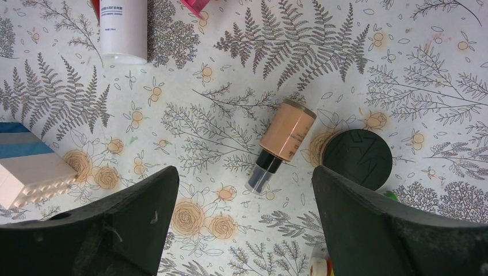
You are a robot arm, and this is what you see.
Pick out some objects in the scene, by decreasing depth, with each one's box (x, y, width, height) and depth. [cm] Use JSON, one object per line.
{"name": "white toy block", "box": [0, 123, 77, 85], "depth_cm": 24.9}
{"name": "white bottle", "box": [100, 0, 47, 64], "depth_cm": 23.5}
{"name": "black round lid", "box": [322, 129, 70, 61], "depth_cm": 22.8}
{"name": "foundation bottle", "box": [245, 99, 72, 95], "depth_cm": 22.6}

